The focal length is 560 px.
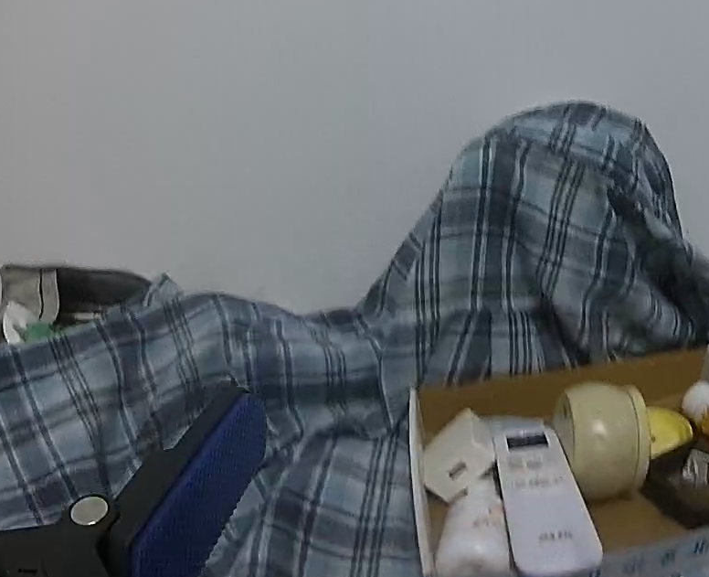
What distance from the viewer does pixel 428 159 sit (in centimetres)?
51.7

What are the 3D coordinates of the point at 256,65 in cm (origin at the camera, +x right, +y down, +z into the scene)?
(-10.1, -20.5, 50.1)

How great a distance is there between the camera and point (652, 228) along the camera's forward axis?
1.221 ft

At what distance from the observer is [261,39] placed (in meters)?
0.493

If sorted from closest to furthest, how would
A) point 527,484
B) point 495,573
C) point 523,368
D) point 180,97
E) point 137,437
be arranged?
point 495,573 → point 527,484 → point 137,437 → point 523,368 → point 180,97

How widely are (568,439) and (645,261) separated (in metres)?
0.180

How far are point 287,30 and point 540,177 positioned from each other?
28.0 centimetres

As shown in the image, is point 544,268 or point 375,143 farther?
point 375,143

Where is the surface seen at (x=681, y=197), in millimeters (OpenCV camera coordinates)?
(337, -92, 508)

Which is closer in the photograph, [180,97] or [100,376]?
[100,376]

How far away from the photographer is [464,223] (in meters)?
0.377

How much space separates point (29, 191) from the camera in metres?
0.557

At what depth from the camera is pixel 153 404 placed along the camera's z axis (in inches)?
15.01

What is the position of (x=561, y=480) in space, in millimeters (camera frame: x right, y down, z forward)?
(106, 107, 279)

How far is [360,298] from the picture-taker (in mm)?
565

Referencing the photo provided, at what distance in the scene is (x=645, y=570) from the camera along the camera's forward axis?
0.767 ft

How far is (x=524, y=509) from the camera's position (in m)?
0.260

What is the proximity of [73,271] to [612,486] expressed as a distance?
0.508m

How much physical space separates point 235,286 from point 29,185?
27.3cm

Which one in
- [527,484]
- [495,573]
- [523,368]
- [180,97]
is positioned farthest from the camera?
[180,97]

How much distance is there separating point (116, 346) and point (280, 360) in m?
0.130

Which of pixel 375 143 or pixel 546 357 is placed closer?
pixel 546 357

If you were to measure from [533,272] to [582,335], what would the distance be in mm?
60
